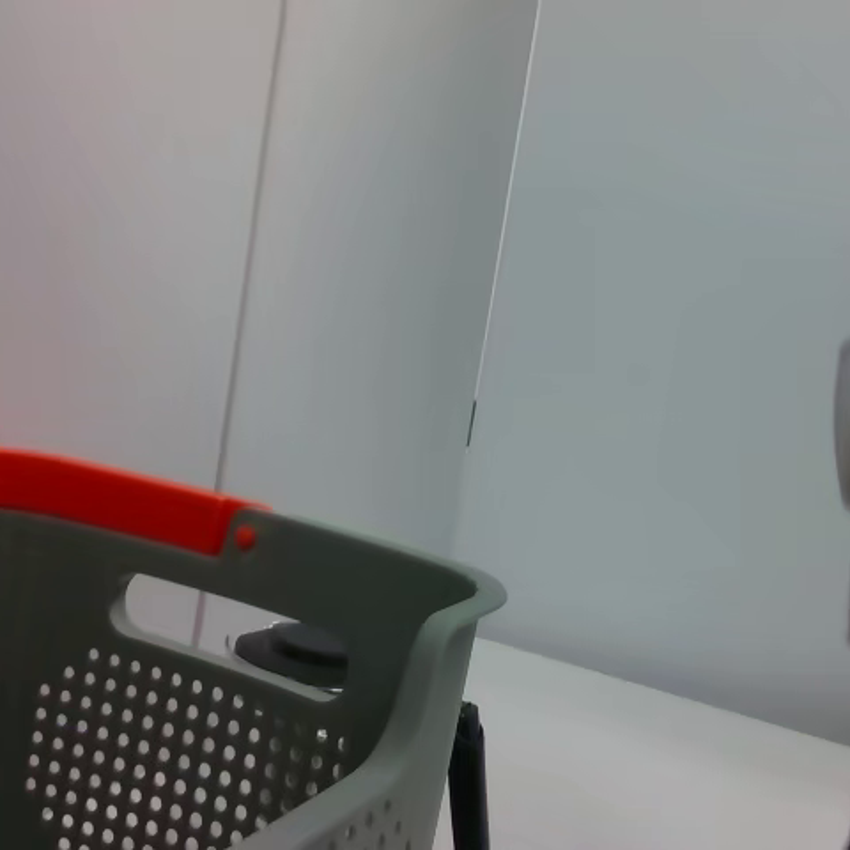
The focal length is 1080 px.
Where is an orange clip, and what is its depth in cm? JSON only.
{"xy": [91, 494], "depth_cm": 44.1}
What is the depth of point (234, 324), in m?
0.61
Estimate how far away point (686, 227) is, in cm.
90.3
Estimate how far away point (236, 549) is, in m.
0.42
